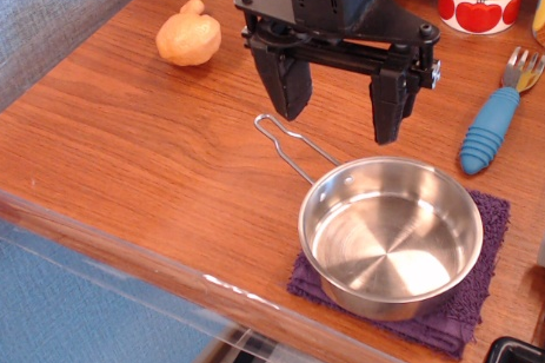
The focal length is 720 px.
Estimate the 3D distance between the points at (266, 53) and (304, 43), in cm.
1.9
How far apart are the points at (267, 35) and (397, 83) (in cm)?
6.9
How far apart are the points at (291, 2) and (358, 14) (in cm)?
3.6
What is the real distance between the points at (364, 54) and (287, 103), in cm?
5.4
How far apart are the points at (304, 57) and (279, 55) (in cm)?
1.2
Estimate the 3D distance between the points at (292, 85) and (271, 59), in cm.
2.5
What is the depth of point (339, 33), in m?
0.314
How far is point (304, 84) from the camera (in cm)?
37.6
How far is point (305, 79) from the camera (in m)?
0.376
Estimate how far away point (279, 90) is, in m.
0.357
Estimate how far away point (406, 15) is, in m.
0.316
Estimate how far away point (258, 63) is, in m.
0.349
